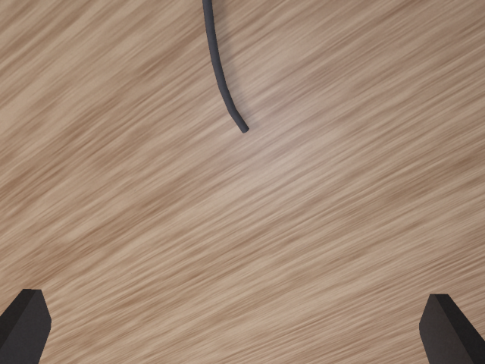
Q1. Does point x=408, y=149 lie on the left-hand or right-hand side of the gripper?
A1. Right.

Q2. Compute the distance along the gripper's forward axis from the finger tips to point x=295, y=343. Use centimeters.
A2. 25.2 centimeters along the approach axis.

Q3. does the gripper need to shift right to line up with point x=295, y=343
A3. Yes

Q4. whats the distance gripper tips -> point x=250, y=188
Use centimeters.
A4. The gap is 28.6 centimeters.

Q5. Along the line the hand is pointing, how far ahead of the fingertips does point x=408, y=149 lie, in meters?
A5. 0.254 meters along the approach axis.

